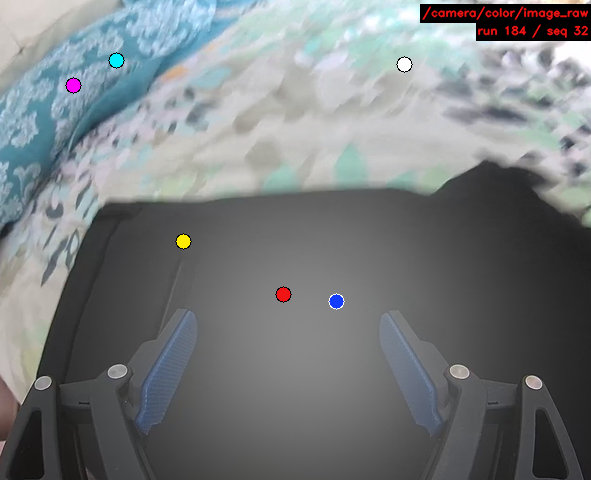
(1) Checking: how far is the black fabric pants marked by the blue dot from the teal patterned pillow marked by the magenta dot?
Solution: 50.0 centimeters.
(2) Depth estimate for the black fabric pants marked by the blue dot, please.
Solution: 13.1 centimeters.
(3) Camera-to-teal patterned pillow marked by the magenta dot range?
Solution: 30.3 centimeters.
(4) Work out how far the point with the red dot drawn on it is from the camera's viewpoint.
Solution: 13.5 centimeters.
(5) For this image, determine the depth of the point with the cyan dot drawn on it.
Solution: 34.6 centimeters.
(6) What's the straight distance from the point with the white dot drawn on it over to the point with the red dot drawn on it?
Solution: 29.4 centimeters.
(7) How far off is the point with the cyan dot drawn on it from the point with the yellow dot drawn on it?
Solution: 43.7 centimeters.
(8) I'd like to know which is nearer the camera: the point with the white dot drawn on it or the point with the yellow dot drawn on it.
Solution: The point with the yellow dot drawn on it.
